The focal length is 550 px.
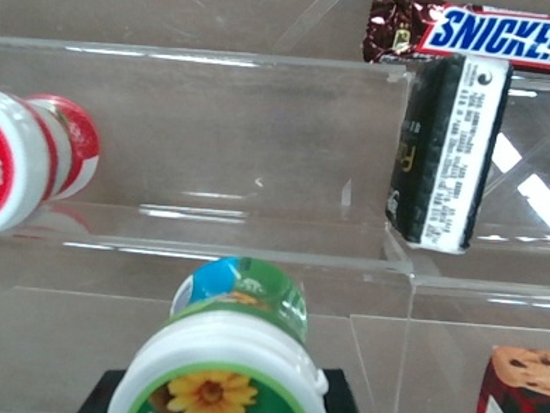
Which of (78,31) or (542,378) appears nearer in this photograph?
(542,378)

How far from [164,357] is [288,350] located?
0.098 ft

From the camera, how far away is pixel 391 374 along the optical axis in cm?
22.4

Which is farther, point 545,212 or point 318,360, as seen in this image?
point 545,212

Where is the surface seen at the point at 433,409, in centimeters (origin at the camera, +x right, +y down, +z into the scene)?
(6.5, 8.3, 22.4)

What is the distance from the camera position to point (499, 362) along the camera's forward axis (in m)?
0.201

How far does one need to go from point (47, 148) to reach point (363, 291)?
133mm

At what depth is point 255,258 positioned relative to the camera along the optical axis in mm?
209

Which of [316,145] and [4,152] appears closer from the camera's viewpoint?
[4,152]

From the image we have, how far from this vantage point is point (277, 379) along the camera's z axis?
124 millimetres

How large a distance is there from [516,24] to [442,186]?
0.132 m

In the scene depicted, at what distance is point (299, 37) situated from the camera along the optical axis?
13.28 inches

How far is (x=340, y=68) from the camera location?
0.949 feet

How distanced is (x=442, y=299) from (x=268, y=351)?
0.366ft

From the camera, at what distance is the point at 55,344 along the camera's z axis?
220mm

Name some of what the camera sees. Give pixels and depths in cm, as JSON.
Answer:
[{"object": "yellow flower", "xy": [212, 401], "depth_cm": 12.4}]

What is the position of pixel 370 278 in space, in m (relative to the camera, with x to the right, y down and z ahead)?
(0.038, 0.028, 0.217)

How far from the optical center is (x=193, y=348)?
4.92 inches
